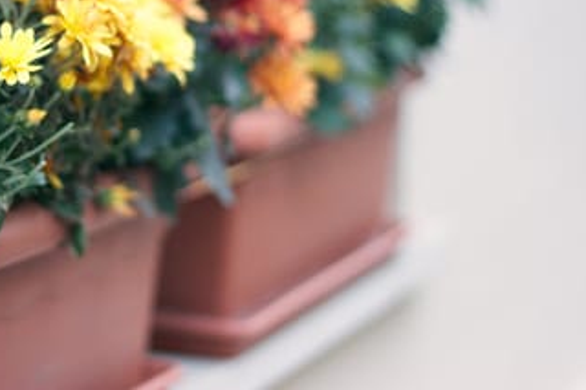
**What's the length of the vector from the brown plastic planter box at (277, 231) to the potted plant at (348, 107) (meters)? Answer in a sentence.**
The distance separating the brown plastic planter box at (277, 231) and the potted plant at (348, 107) is roughly 0.116 m.

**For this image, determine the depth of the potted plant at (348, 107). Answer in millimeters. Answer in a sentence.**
The potted plant at (348, 107) appears at a camera distance of 1846 mm.

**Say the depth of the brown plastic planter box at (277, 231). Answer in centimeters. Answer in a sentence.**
In this image, the depth of the brown plastic planter box at (277, 231) is roughly 180.1 cm.

